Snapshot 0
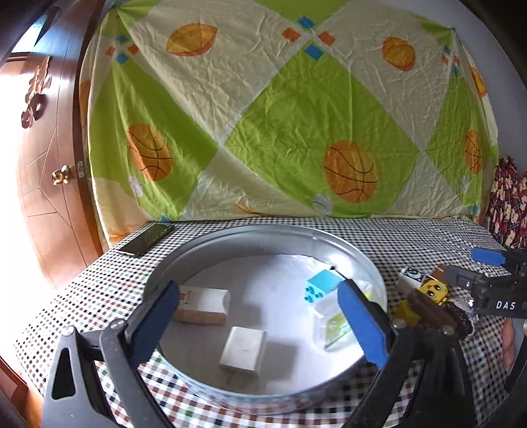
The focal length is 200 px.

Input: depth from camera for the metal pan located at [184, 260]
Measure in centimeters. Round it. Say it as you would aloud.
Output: twenty-seven centimetres
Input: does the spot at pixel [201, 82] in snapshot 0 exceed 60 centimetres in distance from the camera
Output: no
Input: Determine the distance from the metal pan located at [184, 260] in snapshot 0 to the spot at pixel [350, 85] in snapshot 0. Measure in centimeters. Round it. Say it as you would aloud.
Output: fifty-two centimetres
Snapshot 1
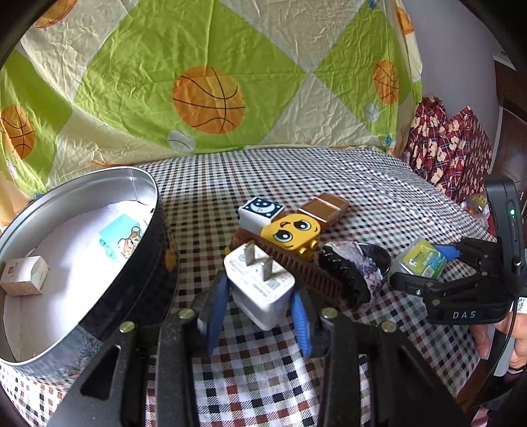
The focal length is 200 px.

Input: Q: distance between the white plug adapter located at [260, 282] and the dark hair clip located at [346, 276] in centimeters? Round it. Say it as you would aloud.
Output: nine centimetres
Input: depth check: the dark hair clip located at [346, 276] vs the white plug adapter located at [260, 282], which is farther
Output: the dark hair clip
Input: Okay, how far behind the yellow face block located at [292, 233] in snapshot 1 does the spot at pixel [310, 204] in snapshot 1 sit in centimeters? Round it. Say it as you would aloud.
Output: seven centimetres
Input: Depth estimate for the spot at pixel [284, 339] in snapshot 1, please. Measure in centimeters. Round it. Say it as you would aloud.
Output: thirteen centimetres
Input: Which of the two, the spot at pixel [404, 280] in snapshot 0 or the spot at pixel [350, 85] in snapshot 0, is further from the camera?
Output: the spot at pixel [350, 85] in snapshot 0
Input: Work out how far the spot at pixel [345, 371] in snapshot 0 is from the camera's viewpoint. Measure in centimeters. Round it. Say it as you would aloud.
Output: ten centimetres
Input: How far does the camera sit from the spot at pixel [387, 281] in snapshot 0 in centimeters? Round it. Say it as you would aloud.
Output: twenty-seven centimetres
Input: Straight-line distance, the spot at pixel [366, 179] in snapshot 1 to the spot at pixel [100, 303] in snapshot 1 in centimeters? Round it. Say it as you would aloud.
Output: forty-six centimetres
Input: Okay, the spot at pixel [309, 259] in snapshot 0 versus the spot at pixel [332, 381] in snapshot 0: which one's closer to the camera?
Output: the spot at pixel [332, 381] in snapshot 0
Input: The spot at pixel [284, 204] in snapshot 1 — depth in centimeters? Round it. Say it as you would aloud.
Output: twenty-eight centimetres
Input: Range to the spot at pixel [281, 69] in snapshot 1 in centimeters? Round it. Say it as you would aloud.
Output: thirty-five centimetres
